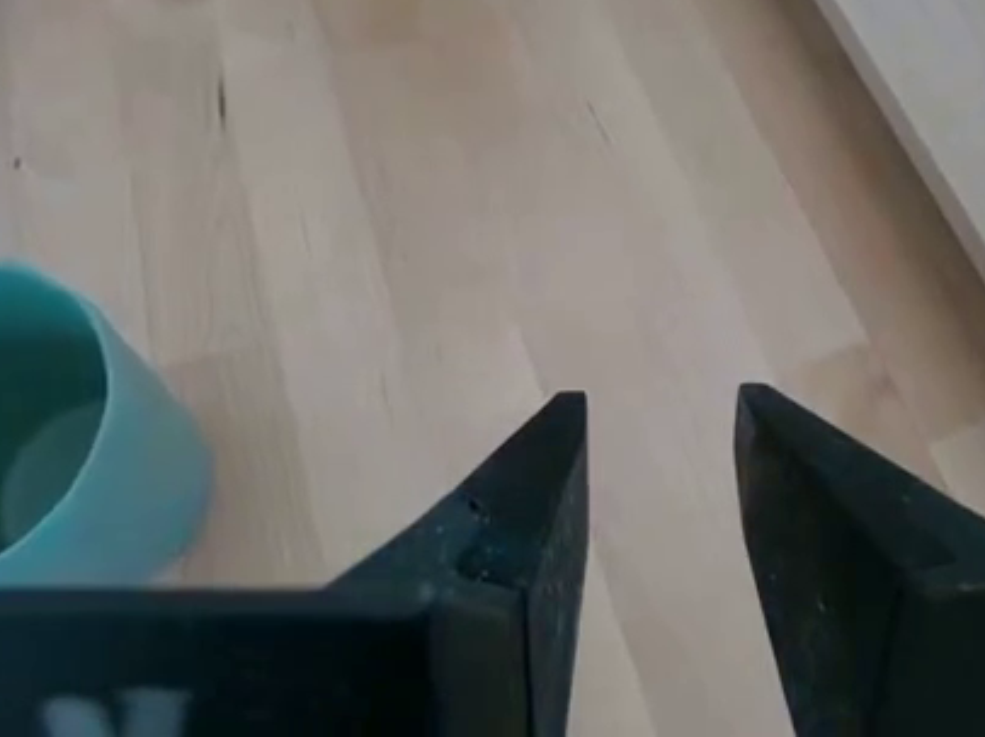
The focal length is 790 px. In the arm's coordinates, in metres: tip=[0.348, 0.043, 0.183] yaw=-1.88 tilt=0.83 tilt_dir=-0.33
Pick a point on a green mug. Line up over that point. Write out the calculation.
Green mug: at (10, 459)
Spot straight below the gripper: (600, 599)
Offset right in the image ≈ -0.209 m
Offset up in the image ≈ 0.042 m
Image right, in the arm's axes = (cos(yaw), sin(yaw)) = (cos(-1.88), sin(-1.88)) = (-0.304, -0.953)
Image up, in the arm's axes = (-sin(yaw), cos(yaw)) = (0.953, -0.304)
Move = offset right * image right + offset up * image up = -0.209 * (-0.304, -0.953) + 0.042 * (0.953, -0.304) = (0.104, 0.186) m
New position = tip + move = (0.348, 0.043) + (0.104, 0.186) = (0.452, 0.229) m
Distance to move = sqrt(0.104^2 + 0.186^2) = 0.213 m
Already lined up (within 0.02 m)? 0.213 >= 0.02, so no
